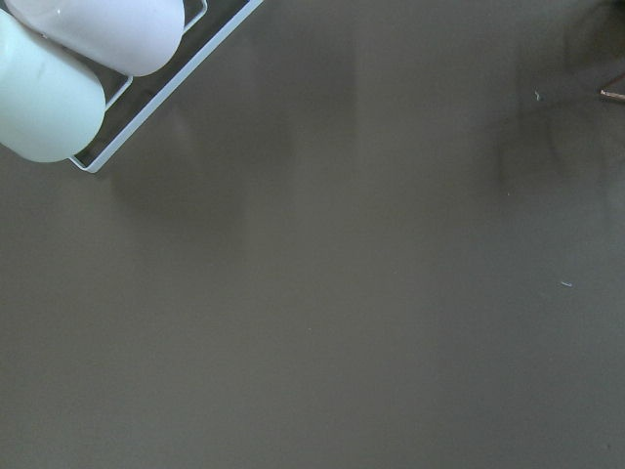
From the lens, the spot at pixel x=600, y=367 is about 15.0 in away.
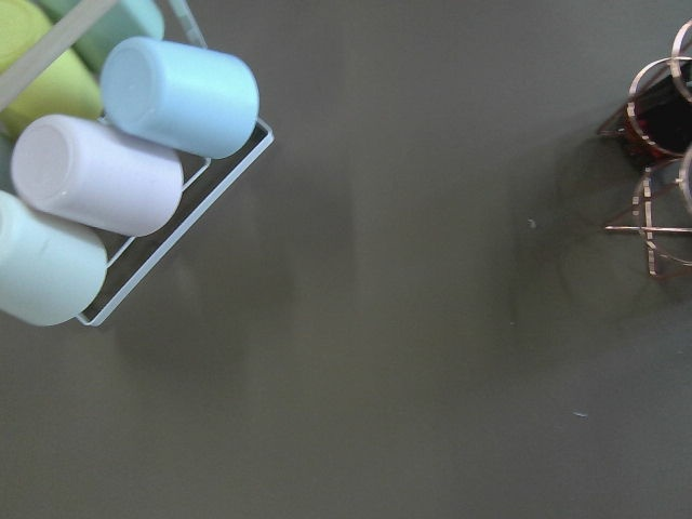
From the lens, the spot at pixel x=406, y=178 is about 17.9 in away.
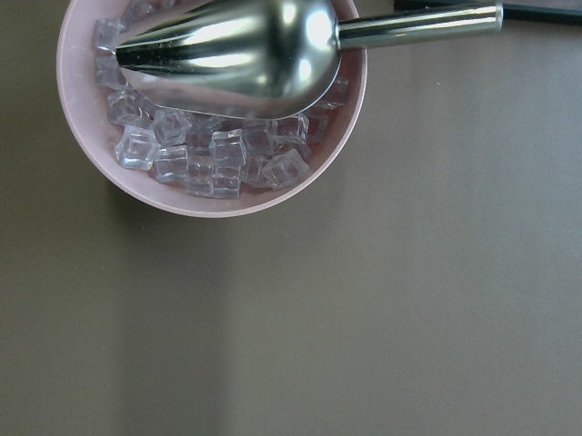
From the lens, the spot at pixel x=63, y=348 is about 14.0 in away.
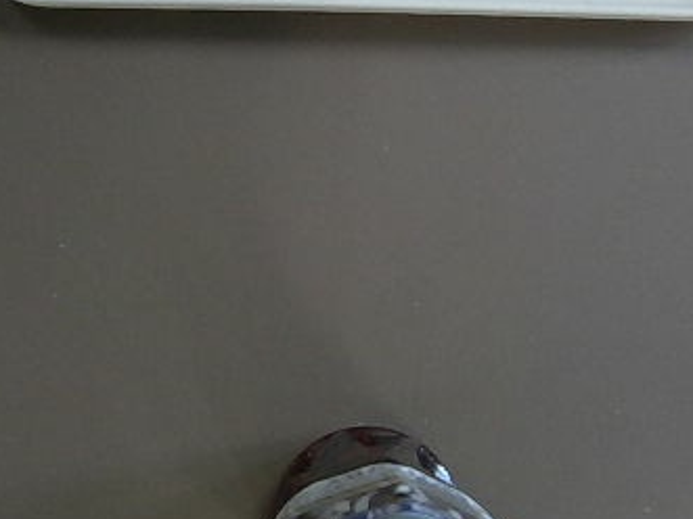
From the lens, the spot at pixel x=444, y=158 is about 13.8 in away.
